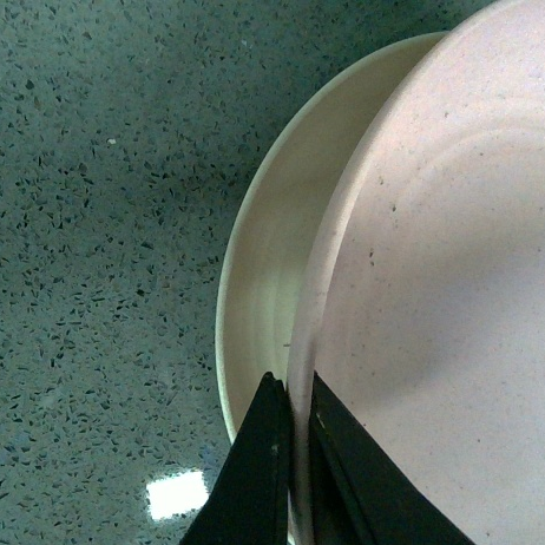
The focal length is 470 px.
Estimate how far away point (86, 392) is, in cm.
16.0
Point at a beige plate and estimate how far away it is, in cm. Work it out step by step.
Location: (261, 270)
Endpoints: (218, 387), (374, 52)
Size in pixels = sqrt((374 - 218)^2 + (387 - 52)^2) = 370 px
Physical size: about 12.3 cm
Distance from the camera = focal length * physical size / size in pixels = 470 * 12.3 / 370 = 15.6 cm
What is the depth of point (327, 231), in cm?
8.8
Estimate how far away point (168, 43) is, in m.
0.17
